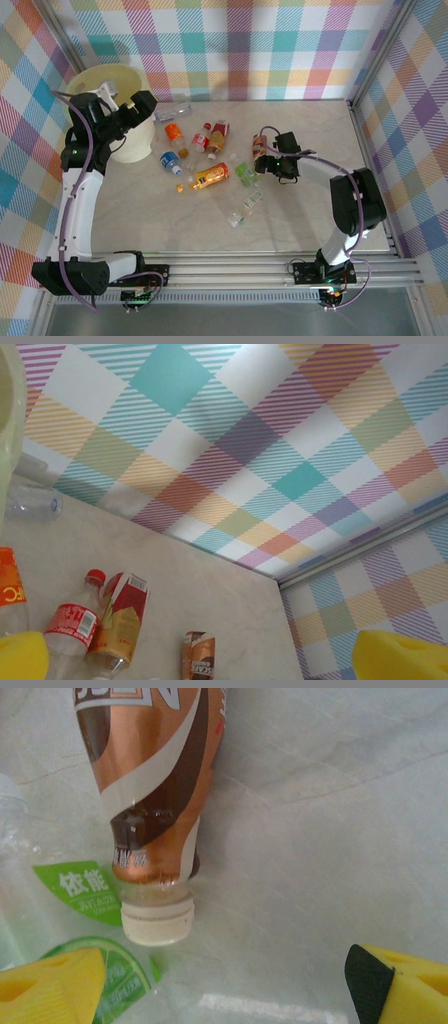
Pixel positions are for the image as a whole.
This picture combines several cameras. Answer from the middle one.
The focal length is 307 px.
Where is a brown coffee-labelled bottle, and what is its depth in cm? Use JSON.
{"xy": [198, 659], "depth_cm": 54.0}
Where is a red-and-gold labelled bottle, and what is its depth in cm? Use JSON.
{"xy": [120, 620], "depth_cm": 45.6}
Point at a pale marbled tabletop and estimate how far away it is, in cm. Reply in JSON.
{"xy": [217, 585], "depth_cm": 77.2}
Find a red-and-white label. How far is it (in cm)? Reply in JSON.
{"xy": [73, 628], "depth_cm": 40.3}
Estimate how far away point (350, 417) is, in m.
0.527
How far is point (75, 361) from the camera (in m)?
0.401
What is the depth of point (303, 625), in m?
0.960
